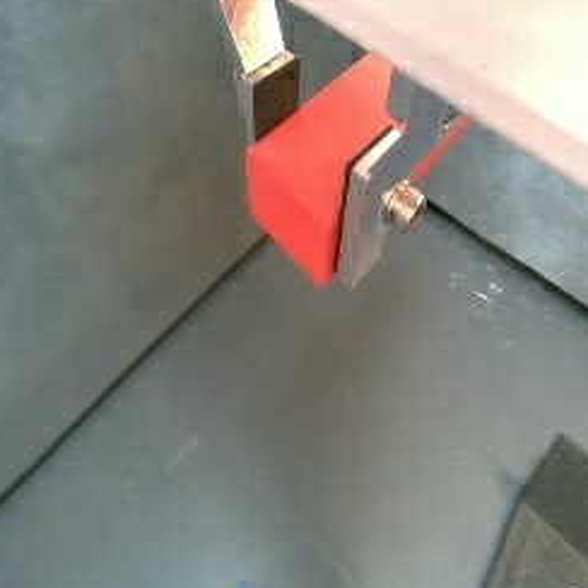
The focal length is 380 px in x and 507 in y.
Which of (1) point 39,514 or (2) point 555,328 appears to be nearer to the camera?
(1) point 39,514

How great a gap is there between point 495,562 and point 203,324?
23.8 cm

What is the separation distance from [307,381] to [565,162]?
0.238 meters

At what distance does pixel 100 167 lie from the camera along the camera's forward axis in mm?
270

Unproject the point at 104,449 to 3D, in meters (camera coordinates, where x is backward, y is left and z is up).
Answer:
(-0.261, 0.133, -0.082)

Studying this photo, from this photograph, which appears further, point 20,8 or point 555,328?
point 555,328

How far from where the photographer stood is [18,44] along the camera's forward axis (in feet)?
0.796

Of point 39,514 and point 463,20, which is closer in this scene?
point 463,20

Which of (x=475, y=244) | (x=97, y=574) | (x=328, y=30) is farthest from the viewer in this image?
(x=328, y=30)

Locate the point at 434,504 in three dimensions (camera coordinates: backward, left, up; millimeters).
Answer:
(-246, -92, -103)

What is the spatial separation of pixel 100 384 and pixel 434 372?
252 mm

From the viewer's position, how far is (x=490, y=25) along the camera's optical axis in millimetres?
66

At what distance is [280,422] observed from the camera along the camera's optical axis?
0.272 meters

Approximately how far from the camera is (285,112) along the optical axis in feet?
0.473

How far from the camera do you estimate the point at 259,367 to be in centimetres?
29.3

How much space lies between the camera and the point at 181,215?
1.000ft

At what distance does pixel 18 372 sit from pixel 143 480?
3.88 inches

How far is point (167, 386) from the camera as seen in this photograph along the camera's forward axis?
0.285 m

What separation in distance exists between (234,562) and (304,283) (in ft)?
0.567

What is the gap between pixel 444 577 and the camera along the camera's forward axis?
0.744 ft

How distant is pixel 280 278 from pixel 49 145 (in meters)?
0.188

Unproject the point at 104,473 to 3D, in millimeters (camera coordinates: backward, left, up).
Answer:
(-254, 129, -92)

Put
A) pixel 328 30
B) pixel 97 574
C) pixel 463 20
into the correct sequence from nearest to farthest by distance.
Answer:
pixel 463 20
pixel 97 574
pixel 328 30
